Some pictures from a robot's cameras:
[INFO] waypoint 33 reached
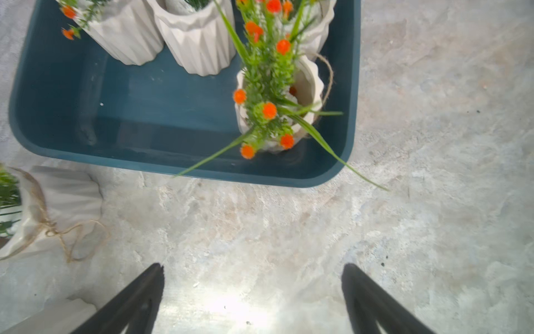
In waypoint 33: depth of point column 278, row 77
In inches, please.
5.4 in
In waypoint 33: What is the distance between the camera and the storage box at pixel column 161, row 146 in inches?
9.8 in
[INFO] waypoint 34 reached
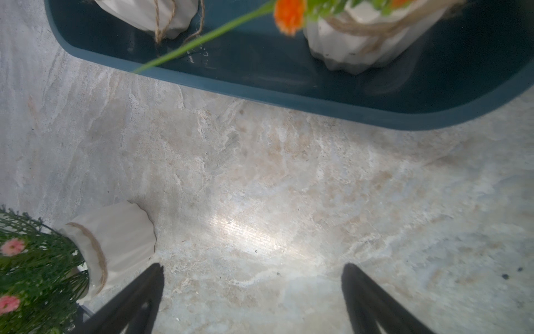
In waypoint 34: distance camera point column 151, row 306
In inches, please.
3.3 in
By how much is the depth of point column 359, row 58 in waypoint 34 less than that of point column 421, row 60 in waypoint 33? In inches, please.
5.8 in
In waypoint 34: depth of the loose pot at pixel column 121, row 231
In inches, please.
8.9 in
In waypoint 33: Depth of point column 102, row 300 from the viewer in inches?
8.9 in
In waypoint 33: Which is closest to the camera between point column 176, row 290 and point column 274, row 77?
Point column 274, row 77
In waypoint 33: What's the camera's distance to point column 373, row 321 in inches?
3.0 in
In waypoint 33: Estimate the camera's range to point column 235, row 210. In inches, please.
9.6 in
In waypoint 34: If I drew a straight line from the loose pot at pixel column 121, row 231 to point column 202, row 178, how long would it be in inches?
4.6 in
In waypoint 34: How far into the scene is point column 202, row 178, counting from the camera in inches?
8.6 in
